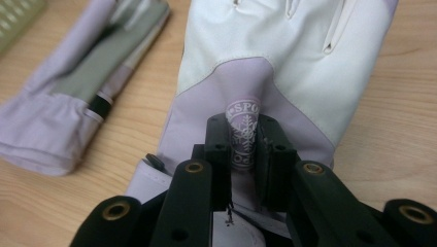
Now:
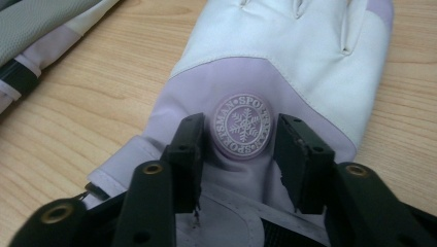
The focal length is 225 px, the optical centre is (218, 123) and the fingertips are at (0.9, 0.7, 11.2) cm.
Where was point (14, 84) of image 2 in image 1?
[99, 112]
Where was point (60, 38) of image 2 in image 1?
[121, 74]
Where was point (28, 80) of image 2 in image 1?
[106, 108]
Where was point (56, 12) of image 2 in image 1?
[117, 56]
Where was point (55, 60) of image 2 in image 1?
[119, 90]
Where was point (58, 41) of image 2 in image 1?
[120, 77]
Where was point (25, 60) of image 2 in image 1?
[102, 94]
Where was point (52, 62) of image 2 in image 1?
[117, 92]
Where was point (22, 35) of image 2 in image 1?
[99, 77]
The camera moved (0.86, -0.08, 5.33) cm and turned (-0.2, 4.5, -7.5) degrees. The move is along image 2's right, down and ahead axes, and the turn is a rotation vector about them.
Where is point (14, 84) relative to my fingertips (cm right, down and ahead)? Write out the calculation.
Same point in image 1: (99, 112)
Lens distortion: small
Corrected for the turn = (99, 112) rotated by (0.2, -4.5, 7.5) degrees = (78, 93)
Parallax in x = 78 - 14 = 64 px
Pixels from centre = 78 - 218 = -140 px
Depth = (focal length * move right - pixels from centre * move ahead) / parallax = (225 * 0.86 - (-140) * 5.33) / 64 = (193.5 - (-746.2)) / 64 = 939.7 / 64 = 14.7 cm
Right of the camera = (x - centre x) * depth / focal length = (14 - 218) * 14.7 / 225 = -13.3 cm
Down from the camera = (y - centre y) * depth / focal length = (84 - 123) * 14.7 / 225 = -2.5 cm
From the fingertips = (right, down, depth) - fingertips = (-13.3, -2.5, 14.7) - (0.9, 0.7, 11.2) = (-14.2, -3.2, 3.5) cm
Would closing now pinch that exact spot? no
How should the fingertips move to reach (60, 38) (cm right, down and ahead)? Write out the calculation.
Same point in image 1: (121, 74)
Lens distortion: small
Corrected for the turn = (121, 74) rotated by (0.2, -4.5, 7.5) degrees = (107, 57)
Parallax in x = 107 - 60 = 47 px
Pixels from centre = 107 - 218 = -111 px
Depth = (focal length * move right - pixels from centre * move ahead) / parallax = (225 * 0.86 - (-111) * 5.33) / 47 = (193.5 - (-591.63)) / 47 = 785.13 / 47 = 16.7 cm
Right of the camera ~ -11.9 cm
Down from the camera ~ -6.4 cm
From the fingertips = (right, down, depth) - fingertips = (-11.9, -6.4, 16.7) - (0.9, 0.7, 11.2) = (-12.8, -7.1, 5.5) cm
Would closing now pinch that exact spot? no
